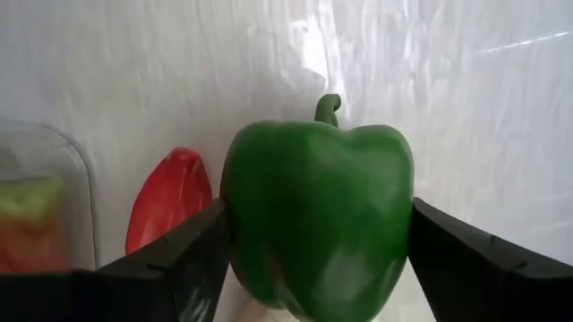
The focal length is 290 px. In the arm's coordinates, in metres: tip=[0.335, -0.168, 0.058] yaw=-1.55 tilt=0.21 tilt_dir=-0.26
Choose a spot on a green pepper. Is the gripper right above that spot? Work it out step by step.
Green pepper: at (319, 223)
Going straight down, the gripper lands at: (315, 211)
Error right in the picture ≈ -0.004 m
Error up in the picture ≈ 0.006 m, ignoring height (the point only appears below the landing spot because of the viewpoint)
Picture right, in the arm's axes = (cos(yaw), sin(yaw)) = (cos(-1.55), sin(-1.55)) = (0.021, -1.000)
Picture up, in the arm's axes = (-sin(yaw), cos(yaw)) = (1.000, 0.021)
Move = error right * picture right + error up * picture up = -0.004 * (0.021, -1.000) + 0.006 * (1.000, 0.021) = (0.006, 0.004) m
Target = tip + move = (0.335, -0.168) + (0.006, 0.004) = (0.341, -0.164) m
Length of the move = sqrt(0.006^2 + 0.004^2) = 0.007 m
Lined up (within 0.02 m)? 0.007 < 0.02, so yes
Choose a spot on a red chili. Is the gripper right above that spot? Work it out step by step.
Red chili: at (170, 210)
Going straight down, the gripper lands at: (315, 211)
Error right in the picture ≈ -0.063 m
Error up in the picture ≈ -0.007 m
Picture right, in the arm's axes = (cos(yaw), sin(yaw)) = (cos(-1.55), sin(-1.55)) = (0.021, -1.000)
Picture up, in the arm's axes = (-sin(yaw), cos(yaw)) = (1.000, 0.021)
Move = error right * picture right + error up * picture up = -0.063 * (0.021, -1.000) + (-0.007) * (1.000, 0.021) = (-0.008, 0.063) m
Target = tip + move = (0.335, -0.168) + (-0.008, 0.063) = (0.327, -0.105) m
Length of the move = sqrt((-0.008)^2 + 0.063^2) = 0.064 m
Lined up (within 0.02 m)? 0.064 >= 0.02, so no
